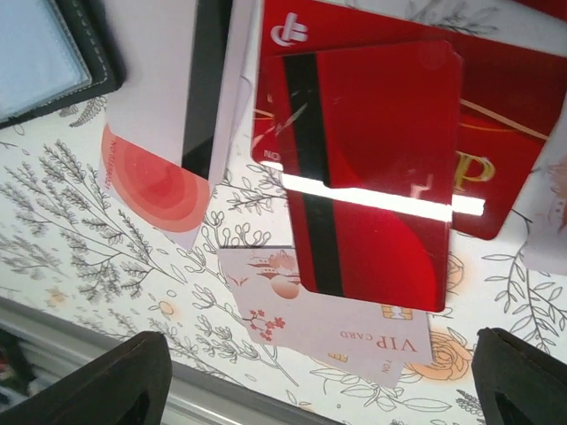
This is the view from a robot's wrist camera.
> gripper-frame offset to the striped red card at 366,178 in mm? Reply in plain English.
12 mm right, 30 mm up and 44 mm forward from the fingertips.
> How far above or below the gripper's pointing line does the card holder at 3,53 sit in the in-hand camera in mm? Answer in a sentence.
Go 66 mm up.
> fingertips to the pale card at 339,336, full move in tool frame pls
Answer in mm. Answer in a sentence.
In the gripper's frame, the offset from the fingertips to the pale card at 339,336 is 6 mm right, 45 mm down and 53 mm forward.
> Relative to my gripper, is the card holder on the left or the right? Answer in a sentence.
It's left for the card holder.
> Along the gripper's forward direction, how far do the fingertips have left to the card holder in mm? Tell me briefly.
81 mm ahead.
